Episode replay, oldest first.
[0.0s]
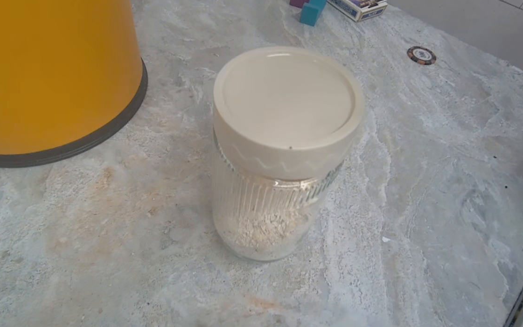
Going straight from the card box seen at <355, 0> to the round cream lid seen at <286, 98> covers 17.4in.
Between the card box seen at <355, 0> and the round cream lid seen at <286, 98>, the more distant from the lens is the card box.
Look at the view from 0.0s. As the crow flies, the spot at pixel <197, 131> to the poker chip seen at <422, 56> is 14.0in.
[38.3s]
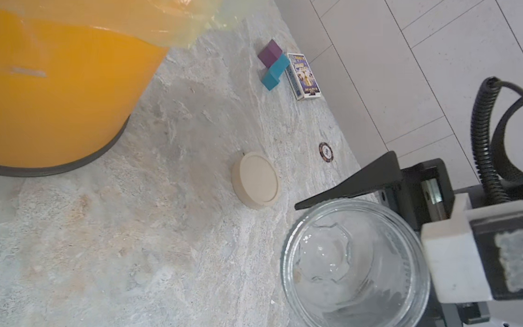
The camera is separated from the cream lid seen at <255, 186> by 17.8in.
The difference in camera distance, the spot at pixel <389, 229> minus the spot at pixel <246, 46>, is -16.0in.
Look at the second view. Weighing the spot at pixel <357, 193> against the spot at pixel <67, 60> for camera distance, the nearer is the spot at pixel <67, 60>.
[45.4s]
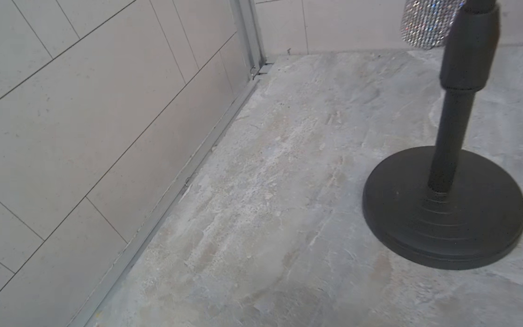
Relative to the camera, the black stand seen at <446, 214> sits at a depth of 9.9in.
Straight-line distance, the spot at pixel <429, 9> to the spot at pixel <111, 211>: 13.4in.
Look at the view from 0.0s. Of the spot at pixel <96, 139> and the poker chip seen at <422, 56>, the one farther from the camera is the poker chip seen at <422, 56>.
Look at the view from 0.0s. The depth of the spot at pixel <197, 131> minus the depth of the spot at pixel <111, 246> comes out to 3.5in.
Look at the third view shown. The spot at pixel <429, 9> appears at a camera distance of 8.2in.
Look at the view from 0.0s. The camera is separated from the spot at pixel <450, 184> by 13.4in.
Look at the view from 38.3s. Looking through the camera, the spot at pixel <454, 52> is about 23.7in away.
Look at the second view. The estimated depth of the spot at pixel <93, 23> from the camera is 6.0in.
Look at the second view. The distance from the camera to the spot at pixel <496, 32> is 22.1in.
